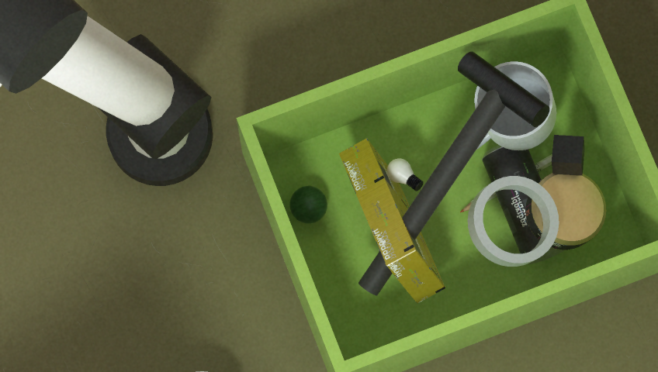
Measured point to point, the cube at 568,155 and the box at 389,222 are 0.2 metres apart.
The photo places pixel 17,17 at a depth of 1.9 metres.
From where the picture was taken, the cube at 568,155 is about 2.6 metres away.
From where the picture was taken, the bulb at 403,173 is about 2.6 metres away.
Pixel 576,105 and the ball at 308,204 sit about 0.3 metres from each other.
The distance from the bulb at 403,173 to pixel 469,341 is 0.2 metres.
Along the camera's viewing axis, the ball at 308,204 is 2.7 metres out.
